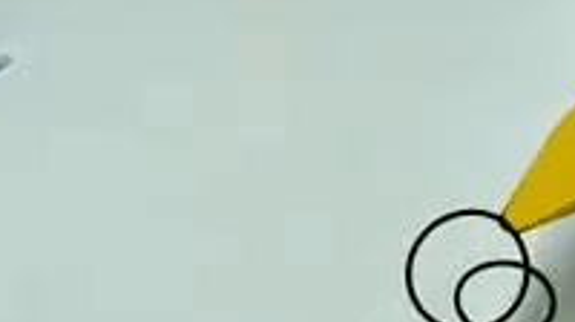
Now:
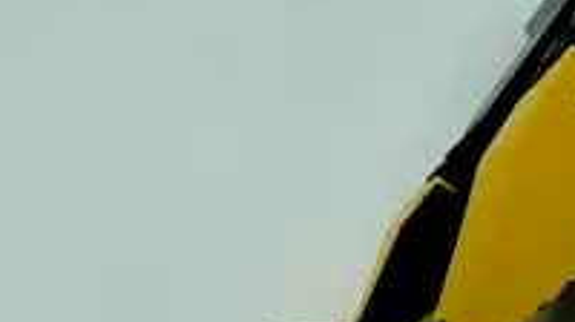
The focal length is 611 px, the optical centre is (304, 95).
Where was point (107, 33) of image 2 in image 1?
[182, 122]
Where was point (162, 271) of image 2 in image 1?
[223, 316]
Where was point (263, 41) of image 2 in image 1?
[307, 137]
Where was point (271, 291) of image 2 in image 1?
out of view
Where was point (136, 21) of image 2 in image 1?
[206, 113]
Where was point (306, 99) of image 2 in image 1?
[337, 188]
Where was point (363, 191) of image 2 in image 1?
[373, 263]
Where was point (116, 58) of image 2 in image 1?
[190, 146]
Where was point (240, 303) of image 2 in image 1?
out of view
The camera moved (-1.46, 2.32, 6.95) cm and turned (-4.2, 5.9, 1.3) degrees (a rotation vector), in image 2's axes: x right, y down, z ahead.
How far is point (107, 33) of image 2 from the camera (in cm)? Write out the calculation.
Match in image 1: (182, 122)
Lens distortion: too large to triangulate
Depth ≈ 29.3 cm
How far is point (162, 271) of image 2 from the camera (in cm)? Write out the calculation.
Match in image 1: (223, 316)
Lens distortion: too large to triangulate
Depth ≈ 17.2 cm
